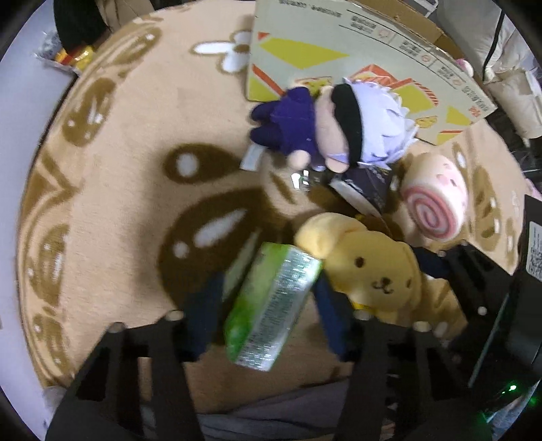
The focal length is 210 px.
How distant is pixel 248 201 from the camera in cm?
15.1

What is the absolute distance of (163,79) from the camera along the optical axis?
0.155 m

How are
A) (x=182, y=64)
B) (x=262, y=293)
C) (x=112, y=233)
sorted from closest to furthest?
(x=262, y=293), (x=112, y=233), (x=182, y=64)

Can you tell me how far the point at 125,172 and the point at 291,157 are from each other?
0.135m

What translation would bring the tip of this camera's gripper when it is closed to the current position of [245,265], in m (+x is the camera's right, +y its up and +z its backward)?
(-0.016, 0.003, -0.016)

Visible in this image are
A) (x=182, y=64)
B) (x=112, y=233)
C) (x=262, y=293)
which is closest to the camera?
(x=262, y=293)

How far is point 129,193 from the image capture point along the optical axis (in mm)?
140

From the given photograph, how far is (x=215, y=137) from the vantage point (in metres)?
0.151

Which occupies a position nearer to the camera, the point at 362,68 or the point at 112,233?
the point at 362,68

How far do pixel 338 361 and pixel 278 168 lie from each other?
0.583 feet

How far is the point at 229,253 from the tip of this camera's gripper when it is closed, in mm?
33

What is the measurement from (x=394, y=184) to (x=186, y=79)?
0.225 m

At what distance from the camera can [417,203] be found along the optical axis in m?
0.154

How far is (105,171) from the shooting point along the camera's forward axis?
0.141m

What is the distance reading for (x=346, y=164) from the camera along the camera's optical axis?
114mm

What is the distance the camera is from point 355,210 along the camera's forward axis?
165 millimetres

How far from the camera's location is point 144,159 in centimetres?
14.4

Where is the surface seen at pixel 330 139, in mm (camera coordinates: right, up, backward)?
(37, 47, -112)

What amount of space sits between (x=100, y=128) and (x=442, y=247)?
398mm

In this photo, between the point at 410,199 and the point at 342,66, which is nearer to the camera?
the point at 342,66

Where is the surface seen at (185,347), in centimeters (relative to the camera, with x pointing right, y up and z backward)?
(-3.1, -4.7, -6.4)

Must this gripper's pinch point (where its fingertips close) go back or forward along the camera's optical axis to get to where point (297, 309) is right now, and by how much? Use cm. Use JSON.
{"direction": "back", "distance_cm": 2.8}

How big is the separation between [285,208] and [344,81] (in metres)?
0.111

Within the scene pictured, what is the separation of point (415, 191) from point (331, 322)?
0.139 metres

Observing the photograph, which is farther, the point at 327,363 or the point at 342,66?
the point at 327,363

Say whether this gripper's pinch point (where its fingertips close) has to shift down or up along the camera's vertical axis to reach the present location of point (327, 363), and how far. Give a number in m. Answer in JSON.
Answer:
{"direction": "down", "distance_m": 0.093}

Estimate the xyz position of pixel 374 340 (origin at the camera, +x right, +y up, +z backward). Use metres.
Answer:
(0.040, -0.045, -0.061)
